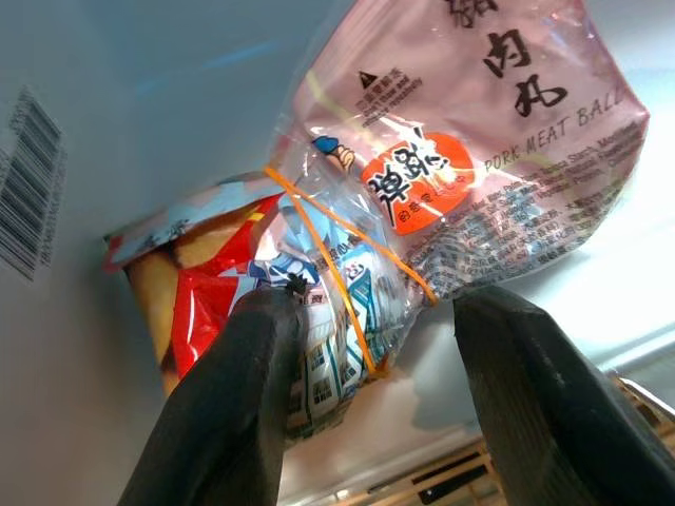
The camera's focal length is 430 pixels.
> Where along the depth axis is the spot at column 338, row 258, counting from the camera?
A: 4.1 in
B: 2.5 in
A
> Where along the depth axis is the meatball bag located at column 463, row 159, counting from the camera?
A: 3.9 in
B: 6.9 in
A
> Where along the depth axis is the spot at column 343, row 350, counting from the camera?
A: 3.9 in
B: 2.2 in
A
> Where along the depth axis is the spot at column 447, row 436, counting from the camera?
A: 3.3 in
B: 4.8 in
B
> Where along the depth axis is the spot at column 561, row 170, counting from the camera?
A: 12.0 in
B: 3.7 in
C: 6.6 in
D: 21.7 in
B
